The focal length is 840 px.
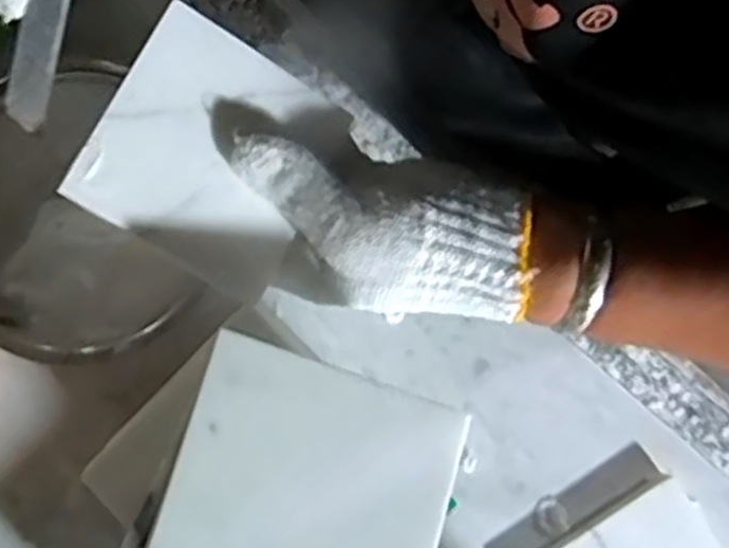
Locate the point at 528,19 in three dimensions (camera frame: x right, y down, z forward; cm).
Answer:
(4.7, -7.6, 25.4)

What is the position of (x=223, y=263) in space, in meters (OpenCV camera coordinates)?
(-0.064, -0.005, 0.371)

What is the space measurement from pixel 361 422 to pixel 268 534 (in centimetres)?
5.4

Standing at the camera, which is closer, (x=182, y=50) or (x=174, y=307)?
(x=182, y=50)

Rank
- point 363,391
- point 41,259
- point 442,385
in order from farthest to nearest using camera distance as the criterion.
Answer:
point 442,385 > point 41,259 > point 363,391

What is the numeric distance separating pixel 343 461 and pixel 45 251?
186 mm

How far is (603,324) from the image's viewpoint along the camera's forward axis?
369 mm

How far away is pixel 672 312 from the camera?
0.361 meters

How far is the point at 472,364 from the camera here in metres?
0.477

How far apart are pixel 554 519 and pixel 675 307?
0.552 ft

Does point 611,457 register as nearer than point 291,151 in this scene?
No

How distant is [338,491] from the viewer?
0.327m

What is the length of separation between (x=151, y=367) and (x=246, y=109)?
0.155 meters

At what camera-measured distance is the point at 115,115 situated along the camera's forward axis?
0.339m

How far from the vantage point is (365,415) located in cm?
33.4

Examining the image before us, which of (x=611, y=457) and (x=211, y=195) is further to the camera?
(x=611, y=457)

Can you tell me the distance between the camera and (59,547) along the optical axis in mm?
418

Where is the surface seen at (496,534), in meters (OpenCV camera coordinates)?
(0.064, 0.133, 0.474)

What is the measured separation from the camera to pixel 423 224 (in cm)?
35.4

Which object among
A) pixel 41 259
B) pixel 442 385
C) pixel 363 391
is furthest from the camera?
pixel 442 385

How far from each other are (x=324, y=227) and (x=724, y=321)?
0.156 metres

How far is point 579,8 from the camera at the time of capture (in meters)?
0.245

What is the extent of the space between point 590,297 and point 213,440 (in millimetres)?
162
